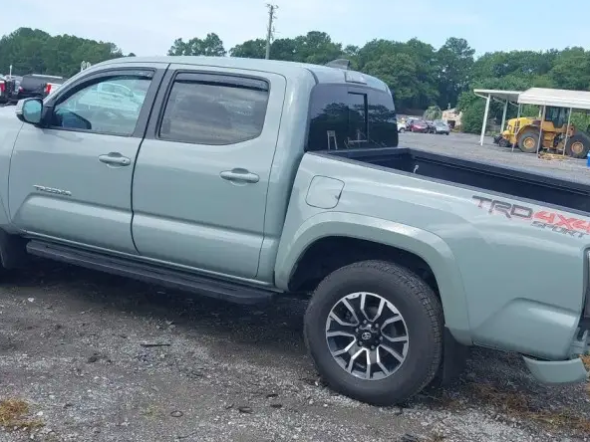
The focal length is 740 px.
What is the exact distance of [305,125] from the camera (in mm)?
4539

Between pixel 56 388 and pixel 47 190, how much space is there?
169 cm

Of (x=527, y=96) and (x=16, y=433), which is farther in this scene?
(x=527, y=96)

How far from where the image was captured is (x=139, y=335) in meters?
5.07

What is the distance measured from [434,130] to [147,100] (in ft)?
180

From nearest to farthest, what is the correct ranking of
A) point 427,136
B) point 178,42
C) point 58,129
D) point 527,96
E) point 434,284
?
point 434,284 < point 58,129 < point 527,96 < point 427,136 < point 178,42

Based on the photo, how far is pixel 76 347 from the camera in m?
4.78

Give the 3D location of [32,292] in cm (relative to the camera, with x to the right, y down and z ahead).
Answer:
(-206, 56, 580)

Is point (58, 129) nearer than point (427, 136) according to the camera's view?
Yes

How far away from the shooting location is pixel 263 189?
4474 mm

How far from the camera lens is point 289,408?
4.17m

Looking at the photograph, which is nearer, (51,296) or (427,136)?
(51,296)

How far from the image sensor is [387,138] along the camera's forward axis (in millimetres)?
5788

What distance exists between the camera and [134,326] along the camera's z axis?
525 cm

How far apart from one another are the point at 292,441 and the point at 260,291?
1116mm

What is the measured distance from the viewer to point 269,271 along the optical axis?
4.55 metres

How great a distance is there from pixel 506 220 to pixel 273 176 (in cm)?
140

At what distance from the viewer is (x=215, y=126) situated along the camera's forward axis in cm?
479

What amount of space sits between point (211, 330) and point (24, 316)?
134cm

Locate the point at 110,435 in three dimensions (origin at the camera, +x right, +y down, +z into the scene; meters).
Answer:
(-0.93, 1.08, 3.70)

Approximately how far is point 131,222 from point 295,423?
6.03 ft

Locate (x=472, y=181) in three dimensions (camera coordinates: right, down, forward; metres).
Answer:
(1.32, -0.29, 5.50)

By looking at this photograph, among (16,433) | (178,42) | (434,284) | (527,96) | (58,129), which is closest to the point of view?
(16,433)
